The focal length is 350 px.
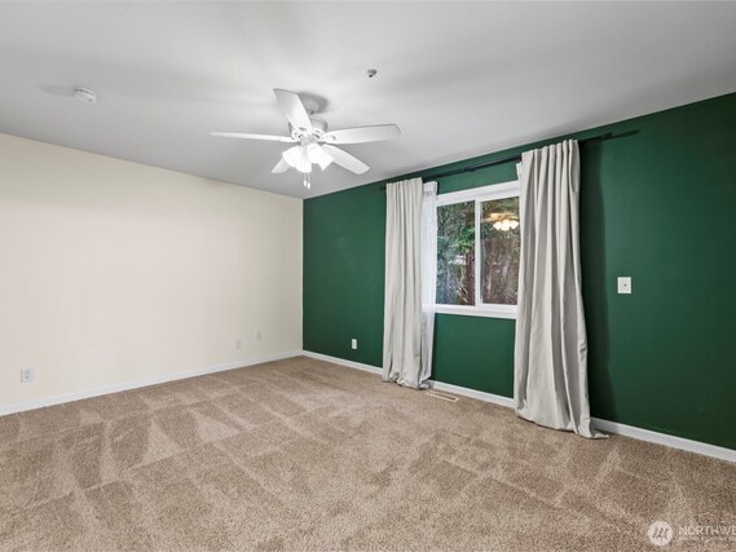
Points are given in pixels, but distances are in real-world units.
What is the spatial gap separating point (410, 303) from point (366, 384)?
40.0 inches

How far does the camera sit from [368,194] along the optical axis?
14.4 feet

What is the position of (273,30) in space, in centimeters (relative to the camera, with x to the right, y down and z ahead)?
(-46, -119, 167)

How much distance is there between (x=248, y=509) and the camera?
1730 millimetres

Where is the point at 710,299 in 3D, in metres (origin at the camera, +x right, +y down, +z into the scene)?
(2.27, 0.15, 2.42)

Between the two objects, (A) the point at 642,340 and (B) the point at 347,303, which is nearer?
(A) the point at 642,340

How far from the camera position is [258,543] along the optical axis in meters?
1.52

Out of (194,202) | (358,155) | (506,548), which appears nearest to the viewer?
(506,548)

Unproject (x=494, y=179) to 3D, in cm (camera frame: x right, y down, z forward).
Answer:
(119, -92, 336)

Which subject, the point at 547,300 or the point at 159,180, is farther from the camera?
the point at 159,180

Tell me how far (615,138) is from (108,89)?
3601mm

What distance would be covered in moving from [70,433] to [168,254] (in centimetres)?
197

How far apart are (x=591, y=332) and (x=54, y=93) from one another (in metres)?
4.20

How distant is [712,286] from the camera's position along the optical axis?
242 cm

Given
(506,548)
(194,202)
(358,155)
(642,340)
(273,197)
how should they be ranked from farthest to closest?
(273,197), (194,202), (358,155), (642,340), (506,548)

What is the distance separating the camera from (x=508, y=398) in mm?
3239

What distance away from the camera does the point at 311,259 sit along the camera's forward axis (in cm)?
514

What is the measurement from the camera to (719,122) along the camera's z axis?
7.86 feet

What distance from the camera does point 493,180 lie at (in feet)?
11.1

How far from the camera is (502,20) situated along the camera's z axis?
1656 mm

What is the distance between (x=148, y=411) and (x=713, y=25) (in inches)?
174

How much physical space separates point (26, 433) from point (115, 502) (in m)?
1.42

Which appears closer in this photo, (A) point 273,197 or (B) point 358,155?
(B) point 358,155
